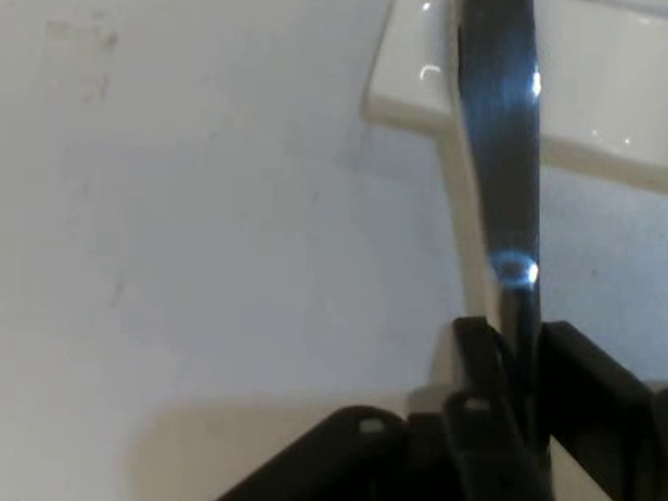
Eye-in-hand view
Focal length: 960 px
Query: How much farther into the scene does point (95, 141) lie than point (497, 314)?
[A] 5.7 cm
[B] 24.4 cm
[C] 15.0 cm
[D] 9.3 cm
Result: A
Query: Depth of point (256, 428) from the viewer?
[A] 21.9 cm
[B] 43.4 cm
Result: A
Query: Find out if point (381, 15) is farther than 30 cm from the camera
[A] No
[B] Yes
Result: A
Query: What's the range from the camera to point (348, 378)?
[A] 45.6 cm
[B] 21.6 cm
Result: B
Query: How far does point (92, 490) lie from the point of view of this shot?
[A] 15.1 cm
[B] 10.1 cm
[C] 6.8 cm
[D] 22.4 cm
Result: D
